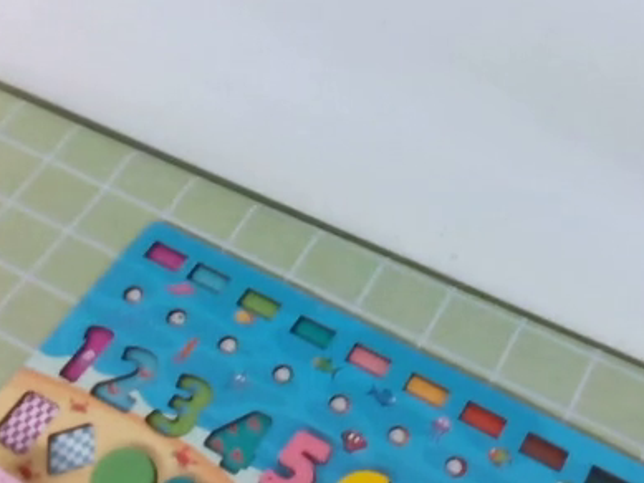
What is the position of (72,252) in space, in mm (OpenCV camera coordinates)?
(-158, 7, 649)

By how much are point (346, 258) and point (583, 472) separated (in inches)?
7.69

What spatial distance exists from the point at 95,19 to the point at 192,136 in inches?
3.77

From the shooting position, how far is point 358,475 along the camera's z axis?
54.9cm

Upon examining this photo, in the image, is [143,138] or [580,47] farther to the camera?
[143,138]

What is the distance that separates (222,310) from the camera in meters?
0.61

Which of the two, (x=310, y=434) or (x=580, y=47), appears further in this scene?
(x=310, y=434)

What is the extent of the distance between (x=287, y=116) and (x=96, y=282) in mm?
164

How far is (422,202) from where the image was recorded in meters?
0.57

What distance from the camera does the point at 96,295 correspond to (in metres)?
0.63

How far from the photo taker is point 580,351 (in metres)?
0.59

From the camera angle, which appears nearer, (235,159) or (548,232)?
(548,232)

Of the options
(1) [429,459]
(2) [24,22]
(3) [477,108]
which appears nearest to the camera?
(3) [477,108]

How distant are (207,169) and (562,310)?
254 millimetres

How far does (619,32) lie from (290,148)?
9.84 inches

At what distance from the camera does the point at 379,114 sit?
523 mm

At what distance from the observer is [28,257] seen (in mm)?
649

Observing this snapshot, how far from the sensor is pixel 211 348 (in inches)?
23.60

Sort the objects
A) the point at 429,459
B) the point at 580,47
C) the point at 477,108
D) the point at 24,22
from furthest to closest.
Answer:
the point at 24,22
the point at 429,459
the point at 477,108
the point at 580,47

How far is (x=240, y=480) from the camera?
552mm

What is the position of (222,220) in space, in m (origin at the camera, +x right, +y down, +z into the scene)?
(-0.064, -0.013, 0.657)

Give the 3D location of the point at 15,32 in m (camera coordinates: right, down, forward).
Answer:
(-0.196, -0.135, 0.662)

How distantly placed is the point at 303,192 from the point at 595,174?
8.66 inches
